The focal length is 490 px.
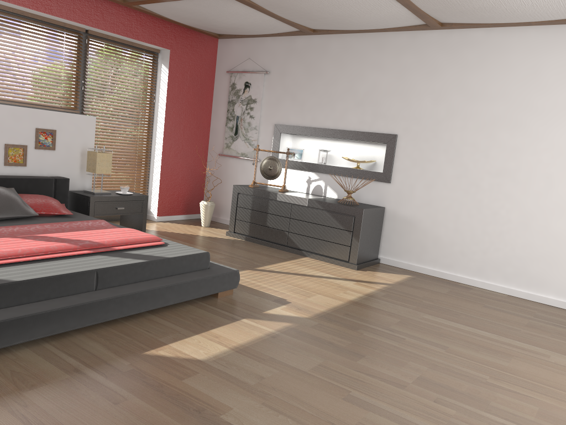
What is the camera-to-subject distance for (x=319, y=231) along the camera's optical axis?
506 centimetres

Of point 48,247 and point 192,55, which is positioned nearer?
point 48,247

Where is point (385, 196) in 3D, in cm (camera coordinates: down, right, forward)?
(-17, 109, 522)

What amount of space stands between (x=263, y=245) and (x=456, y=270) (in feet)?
6.69

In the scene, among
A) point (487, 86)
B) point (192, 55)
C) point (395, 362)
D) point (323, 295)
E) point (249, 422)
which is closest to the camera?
point (249, 422)

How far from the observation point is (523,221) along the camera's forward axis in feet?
14.6

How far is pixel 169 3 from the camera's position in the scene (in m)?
4.77

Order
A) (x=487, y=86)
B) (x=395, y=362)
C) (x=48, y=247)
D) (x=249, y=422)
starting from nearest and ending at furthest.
(x=249, y=422) → (x=395, y=362) → (x=48, y=247) → (x=487, y=86)

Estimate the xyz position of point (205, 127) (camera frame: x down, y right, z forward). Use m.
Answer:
(-1.15, -1.04, 6.59)

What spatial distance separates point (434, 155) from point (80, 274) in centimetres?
353

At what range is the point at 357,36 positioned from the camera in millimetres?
5328

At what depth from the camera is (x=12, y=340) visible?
7.57 ft

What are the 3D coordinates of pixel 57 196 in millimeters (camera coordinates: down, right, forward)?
(-158, -2192, 4759)

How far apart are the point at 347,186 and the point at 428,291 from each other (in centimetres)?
162

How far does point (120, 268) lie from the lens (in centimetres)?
293

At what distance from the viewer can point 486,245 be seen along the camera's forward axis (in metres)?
4.64

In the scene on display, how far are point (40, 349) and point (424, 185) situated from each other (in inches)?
149

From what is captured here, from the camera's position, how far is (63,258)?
2937mm

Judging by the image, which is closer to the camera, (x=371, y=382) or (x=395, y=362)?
(x=371, y=382)

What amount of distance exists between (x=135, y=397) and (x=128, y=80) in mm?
4536

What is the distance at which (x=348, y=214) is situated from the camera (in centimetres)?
488

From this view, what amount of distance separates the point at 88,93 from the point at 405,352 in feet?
14.1

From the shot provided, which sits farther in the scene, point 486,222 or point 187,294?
point 486,222
